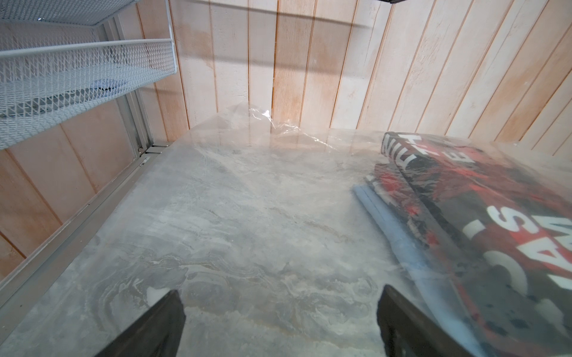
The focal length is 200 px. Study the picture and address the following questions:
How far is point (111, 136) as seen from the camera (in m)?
0.385

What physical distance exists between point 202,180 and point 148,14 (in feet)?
0.934

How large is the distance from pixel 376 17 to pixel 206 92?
0.346 meters

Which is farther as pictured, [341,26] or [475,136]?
[475,136]

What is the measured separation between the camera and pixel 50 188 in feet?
0.946

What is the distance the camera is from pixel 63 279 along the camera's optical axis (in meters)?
0.197

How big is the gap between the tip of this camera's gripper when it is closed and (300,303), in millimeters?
120

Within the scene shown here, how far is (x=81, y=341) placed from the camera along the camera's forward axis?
16.1 centimetres

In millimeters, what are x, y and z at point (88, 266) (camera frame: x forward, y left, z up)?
(209, 202, -83)

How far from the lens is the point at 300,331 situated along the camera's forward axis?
0.178 meters

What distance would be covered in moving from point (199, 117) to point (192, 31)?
5.85 inches

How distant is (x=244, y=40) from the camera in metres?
0.375

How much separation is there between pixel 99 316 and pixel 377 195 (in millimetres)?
356

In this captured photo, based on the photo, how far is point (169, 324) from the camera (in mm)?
83

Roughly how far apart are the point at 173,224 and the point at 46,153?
211mm

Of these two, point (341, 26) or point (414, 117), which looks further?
point (414, 117)

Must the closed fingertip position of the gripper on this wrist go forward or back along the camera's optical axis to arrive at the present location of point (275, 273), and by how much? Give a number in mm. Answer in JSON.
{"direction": "forward", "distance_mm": 124}

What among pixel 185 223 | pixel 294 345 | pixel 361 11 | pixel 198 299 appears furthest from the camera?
pixel 361 11

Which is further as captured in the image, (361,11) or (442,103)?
(442,103)

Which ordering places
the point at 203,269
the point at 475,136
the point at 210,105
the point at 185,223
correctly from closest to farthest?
the point at 203,269 → the point at 185,223 → the point at 210,105 → the point at 475,136

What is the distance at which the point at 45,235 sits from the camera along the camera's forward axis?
278mm

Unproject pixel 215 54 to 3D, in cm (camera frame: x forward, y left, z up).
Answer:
(38.5, 12.7, 23.0)

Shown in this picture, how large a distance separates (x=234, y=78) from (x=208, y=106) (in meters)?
0.083

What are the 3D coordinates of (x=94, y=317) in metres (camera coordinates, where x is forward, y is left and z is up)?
(0.175, 0.163, -0.111)

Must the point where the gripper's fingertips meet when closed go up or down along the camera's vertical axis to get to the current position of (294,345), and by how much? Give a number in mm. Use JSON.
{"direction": "down", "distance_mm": 80}

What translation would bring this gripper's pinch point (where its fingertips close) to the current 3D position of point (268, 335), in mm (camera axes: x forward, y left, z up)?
(79, 11, -74)

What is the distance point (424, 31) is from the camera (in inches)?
14.50
